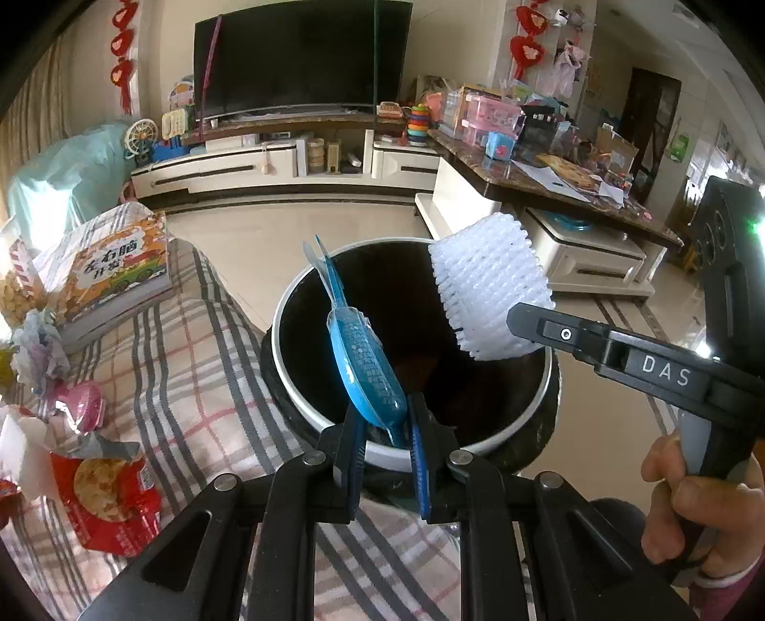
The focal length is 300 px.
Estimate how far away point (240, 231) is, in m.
1.230
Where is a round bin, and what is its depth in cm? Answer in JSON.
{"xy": [306, 410], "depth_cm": 15.1}
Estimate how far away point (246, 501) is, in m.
0.064
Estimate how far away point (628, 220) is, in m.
0.757
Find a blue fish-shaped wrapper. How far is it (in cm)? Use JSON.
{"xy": [363, 363], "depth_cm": 10.5}
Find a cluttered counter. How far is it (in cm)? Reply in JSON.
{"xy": [550, 172], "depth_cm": 84.3}
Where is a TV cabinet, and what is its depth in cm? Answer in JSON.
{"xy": [286, 162], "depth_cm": 131.1}
